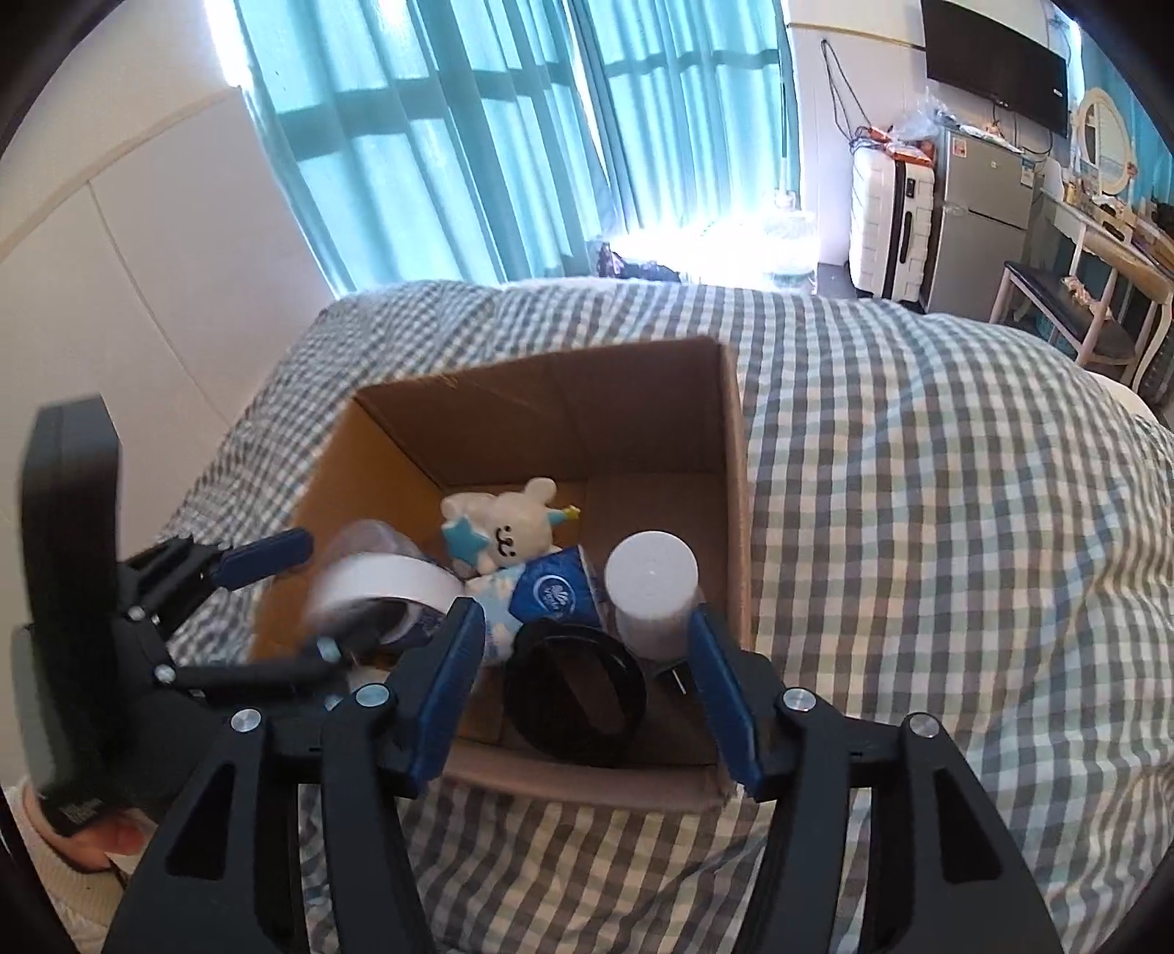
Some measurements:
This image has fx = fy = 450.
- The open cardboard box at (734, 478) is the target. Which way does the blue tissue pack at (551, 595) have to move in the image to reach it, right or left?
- right
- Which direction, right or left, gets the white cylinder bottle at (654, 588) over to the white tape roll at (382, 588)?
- left
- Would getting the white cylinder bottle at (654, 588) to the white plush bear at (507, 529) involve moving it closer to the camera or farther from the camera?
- farther
